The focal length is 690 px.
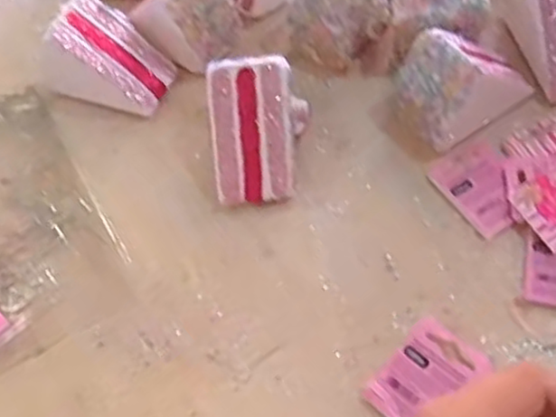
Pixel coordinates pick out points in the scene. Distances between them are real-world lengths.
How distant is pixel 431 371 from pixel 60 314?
21.5 cm

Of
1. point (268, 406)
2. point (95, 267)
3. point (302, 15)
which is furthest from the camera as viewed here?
point (302, 15)

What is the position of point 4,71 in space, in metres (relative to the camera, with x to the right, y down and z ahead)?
(-0.203, -0.102, 0.510)

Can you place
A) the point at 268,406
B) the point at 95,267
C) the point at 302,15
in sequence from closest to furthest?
the point at 268,406
the point at 95,267
the point at 302,15

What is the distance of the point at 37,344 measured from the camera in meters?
0.399

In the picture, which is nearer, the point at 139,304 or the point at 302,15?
the point at 139,304

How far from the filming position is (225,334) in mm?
399

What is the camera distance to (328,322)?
1.316 feet

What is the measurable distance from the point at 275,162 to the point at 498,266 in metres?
0.148

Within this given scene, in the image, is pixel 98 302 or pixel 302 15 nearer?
pixel 98 302

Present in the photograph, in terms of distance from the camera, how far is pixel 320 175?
45.9 cm

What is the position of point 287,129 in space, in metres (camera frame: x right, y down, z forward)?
(0.006, -0.050, 0.434)

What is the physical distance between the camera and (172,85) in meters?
0.496

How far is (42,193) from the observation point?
0.457 metres

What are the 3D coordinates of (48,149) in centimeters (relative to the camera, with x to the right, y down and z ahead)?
(-15.8, -4.1, 47.4)

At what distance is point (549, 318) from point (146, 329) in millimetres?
229

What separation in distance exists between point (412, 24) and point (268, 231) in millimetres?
168

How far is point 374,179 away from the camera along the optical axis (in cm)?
45.2

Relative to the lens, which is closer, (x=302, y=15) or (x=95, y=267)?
(x=95, y=267)

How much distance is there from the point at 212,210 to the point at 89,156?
3.86 inches

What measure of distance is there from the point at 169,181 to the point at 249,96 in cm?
8.0

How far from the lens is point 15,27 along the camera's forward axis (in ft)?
1.754

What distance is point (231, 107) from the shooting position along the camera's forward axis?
16.77 inches
